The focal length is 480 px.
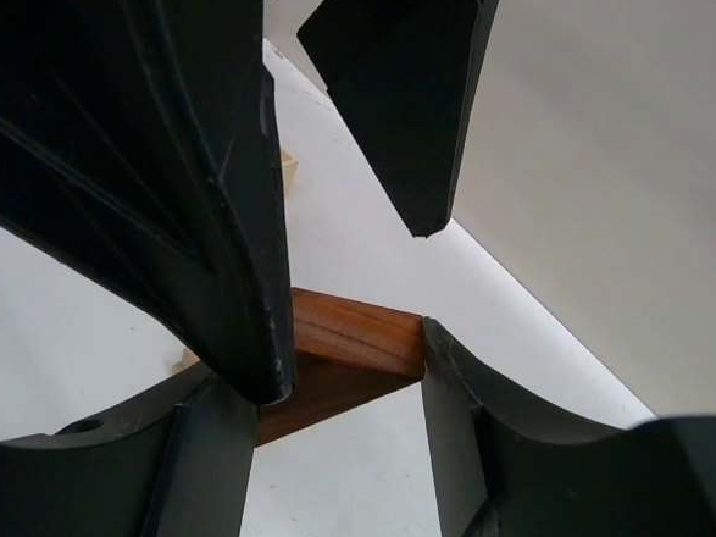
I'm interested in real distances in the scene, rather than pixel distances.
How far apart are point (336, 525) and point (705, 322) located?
0.456 meters

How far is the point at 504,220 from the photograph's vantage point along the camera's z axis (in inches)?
26.38

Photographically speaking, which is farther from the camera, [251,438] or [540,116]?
[540,116]

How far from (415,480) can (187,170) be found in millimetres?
451

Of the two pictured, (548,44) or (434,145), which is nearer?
(434,145)

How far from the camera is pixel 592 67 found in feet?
1.723

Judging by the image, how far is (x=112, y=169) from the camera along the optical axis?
2.79 inches

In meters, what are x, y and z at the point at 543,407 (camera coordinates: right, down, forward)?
(0.032, 0.024, 0.082)

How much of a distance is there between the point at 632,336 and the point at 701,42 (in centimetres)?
33.4

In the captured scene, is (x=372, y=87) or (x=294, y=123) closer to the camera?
(x=372, y=87)

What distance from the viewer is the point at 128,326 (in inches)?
17.97

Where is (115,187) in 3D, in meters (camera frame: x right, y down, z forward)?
(-0.036, -0.012, 0.072)

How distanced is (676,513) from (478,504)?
0.045 meters

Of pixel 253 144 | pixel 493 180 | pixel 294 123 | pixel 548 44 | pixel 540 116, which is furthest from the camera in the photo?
pixel 294 123

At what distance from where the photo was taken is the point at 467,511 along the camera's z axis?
0.081 m

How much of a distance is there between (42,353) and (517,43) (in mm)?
599

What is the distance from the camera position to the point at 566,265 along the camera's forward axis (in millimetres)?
628

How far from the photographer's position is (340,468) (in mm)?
439

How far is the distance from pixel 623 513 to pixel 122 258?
0.081 meters

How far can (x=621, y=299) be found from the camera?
1.941 ft

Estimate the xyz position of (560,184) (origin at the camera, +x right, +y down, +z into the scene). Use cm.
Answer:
(25.2, -10.4, 59.6)

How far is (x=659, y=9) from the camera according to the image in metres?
0.465

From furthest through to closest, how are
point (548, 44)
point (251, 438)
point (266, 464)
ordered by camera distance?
point (548, 44) → point (266, 464) → point (251, 438)
